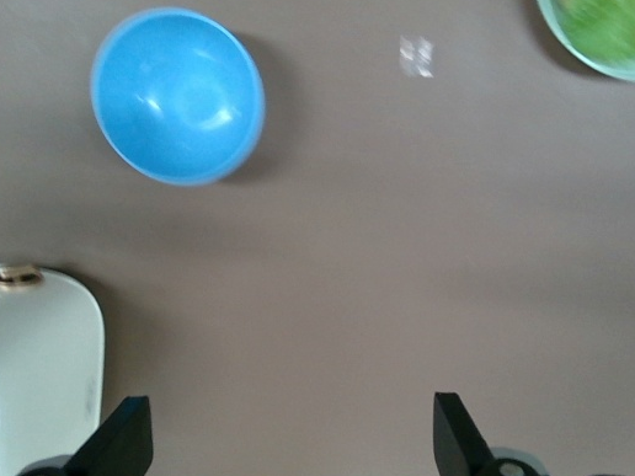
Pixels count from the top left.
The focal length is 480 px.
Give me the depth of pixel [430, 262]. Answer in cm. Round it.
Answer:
47
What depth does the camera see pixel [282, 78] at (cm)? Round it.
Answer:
42
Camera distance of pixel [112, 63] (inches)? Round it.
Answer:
15
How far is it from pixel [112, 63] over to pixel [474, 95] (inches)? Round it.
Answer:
12
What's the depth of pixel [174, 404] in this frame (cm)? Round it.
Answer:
53
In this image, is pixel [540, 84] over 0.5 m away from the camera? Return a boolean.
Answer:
false
